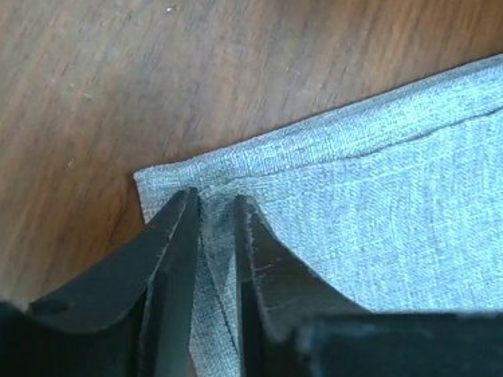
The napkin at <451, 196>, relative to the gripper: left side or right side?
right
